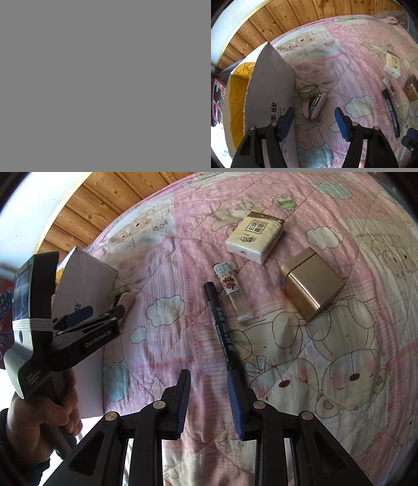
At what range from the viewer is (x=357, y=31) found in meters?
0.218

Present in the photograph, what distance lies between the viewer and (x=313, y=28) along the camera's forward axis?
0.915 feet

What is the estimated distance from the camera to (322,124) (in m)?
0.153

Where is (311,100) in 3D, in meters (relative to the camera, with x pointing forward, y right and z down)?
(0.158, -0.007, 0.026)

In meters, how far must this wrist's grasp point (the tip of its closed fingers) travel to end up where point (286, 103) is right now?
0.058

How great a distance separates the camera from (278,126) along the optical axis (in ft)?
0.230

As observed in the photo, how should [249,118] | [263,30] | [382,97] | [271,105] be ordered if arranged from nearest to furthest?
[249,118] → [271,105] → [382,97] → [263,30]

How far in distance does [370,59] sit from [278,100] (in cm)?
24.2

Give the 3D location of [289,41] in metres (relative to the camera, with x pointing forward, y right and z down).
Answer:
(0.288, -0.106, -0.197)

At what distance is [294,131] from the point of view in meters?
0.160

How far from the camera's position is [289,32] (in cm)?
29.1

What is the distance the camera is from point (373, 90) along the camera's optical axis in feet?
0.470

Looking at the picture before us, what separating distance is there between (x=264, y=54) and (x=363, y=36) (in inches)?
12.00

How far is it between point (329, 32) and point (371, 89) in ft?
0.825

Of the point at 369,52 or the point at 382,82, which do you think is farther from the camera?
the point at 369,52

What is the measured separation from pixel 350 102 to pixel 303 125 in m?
0.113

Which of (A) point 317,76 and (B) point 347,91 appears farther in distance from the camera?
(A) point 317,76

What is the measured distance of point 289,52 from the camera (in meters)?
0.258

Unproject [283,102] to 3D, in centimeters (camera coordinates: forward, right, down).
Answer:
(13.9, -5.8, 2.8)

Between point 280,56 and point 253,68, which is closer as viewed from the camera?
point 253,68

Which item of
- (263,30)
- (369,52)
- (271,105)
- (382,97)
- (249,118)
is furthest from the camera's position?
(263,30)

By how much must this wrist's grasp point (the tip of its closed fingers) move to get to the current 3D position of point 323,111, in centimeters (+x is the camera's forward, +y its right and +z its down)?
(3.2, 1.9, 1.6)

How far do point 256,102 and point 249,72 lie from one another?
0.173 metres

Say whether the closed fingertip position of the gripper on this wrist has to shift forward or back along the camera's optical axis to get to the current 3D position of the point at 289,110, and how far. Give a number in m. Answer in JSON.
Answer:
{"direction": "back", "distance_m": 0.029}

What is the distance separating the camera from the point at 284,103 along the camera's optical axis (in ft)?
0.461

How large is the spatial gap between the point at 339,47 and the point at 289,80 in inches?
6.71

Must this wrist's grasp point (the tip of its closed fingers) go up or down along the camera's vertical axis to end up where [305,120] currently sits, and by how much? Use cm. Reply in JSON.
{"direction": "down", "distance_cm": 3.8}
